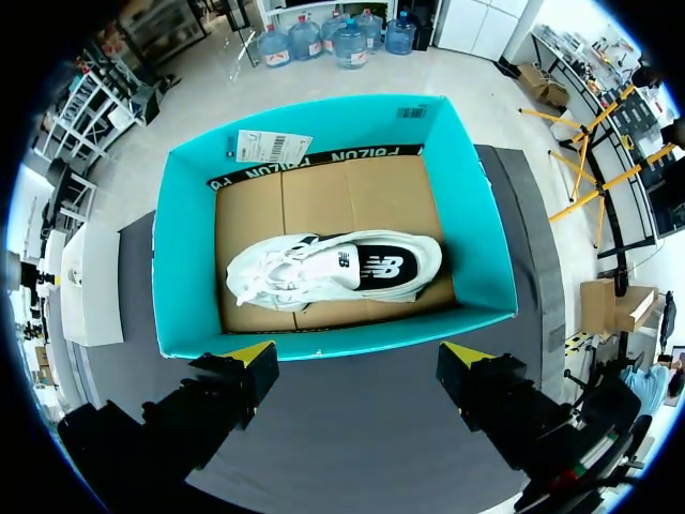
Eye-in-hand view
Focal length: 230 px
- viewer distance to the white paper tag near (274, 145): 11.1 inches
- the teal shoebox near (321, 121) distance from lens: 10.1 inches
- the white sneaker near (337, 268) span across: 2.9 inches
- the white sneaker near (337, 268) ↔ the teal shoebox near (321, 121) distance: 7.8 inches
